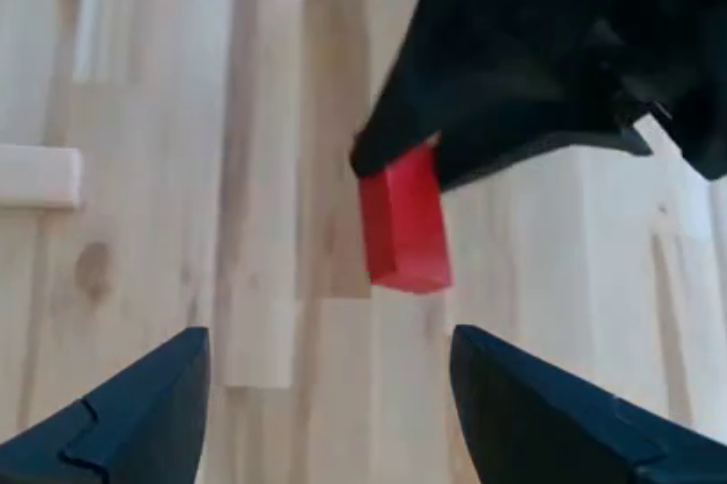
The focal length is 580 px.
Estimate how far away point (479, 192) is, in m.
0.347
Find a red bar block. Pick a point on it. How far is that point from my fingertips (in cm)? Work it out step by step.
Where the fingertips would meet: at (339, 349), depth ~ 10.9 cm
Red bar block: at (399, 194), depth ~ 19.9 cm
Forward = object depth - fingertip depth = 19.9 - 10.9 = 9.0 cm
Right of the fingertips ~ 3.0 cm
Down from the fingertips ~ -3.8 cm
Straight-line distance = sqrt(forward**2 + right**2 + down**2) = sqrt(9.0**2 + 3.0**2 + (-3.8)**2) = 10.2 cm
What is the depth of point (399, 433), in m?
0.311
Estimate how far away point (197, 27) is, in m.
0.346
